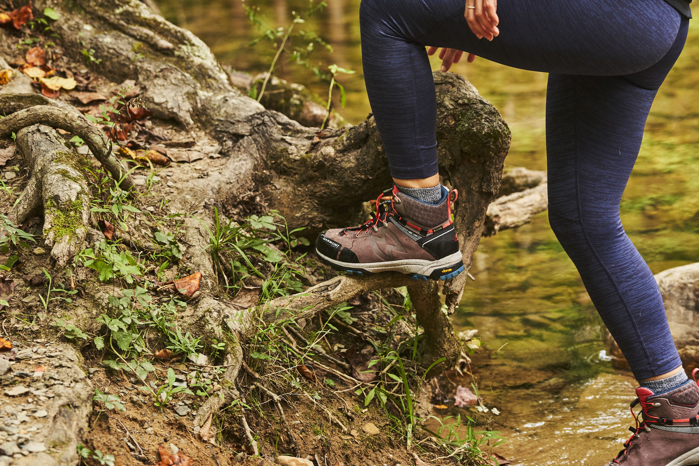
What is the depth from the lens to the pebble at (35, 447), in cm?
276.2
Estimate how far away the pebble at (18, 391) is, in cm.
283.4
